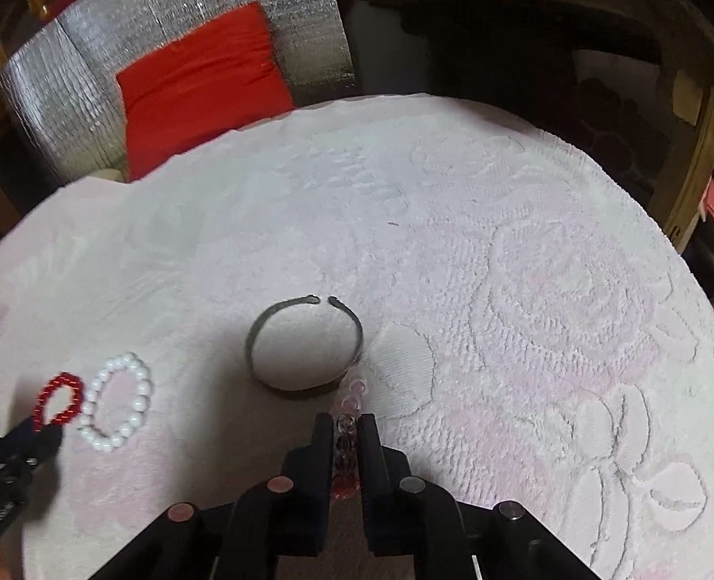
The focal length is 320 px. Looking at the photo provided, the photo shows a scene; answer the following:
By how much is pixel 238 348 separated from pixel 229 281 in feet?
0.182

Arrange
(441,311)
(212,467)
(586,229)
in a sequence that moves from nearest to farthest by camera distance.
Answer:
(212,467) < (441,311) < (586,229)

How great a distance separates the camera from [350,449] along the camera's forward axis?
10.1cm

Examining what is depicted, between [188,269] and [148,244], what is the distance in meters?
0.096

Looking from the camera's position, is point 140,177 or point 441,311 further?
point 140,177

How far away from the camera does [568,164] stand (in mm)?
255

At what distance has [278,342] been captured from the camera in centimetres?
16.7

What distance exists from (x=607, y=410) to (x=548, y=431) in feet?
0.123

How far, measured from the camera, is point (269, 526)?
0.056m

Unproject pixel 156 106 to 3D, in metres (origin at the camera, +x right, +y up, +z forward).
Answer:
(-0.446, 0.449, 0.557)

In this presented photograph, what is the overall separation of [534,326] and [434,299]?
0.056 metres

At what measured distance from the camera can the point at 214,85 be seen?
561 millimetres

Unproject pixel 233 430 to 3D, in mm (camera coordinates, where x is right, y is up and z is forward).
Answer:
(-59, -66, 137)

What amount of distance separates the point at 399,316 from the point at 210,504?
0.133m

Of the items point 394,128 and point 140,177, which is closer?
point 394,128

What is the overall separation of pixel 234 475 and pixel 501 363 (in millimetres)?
135

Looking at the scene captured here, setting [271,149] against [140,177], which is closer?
[271,149]

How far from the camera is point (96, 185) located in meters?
0.465

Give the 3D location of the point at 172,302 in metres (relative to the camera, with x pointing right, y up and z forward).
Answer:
(-0.128, -0.005, 0.199)

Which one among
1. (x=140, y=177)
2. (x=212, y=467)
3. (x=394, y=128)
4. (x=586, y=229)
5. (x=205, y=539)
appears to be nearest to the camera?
(x=205, y=539)

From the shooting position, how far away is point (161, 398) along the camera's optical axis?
151 mm

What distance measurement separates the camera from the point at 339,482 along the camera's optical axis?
0.096 m

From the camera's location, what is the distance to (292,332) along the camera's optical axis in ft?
0.561
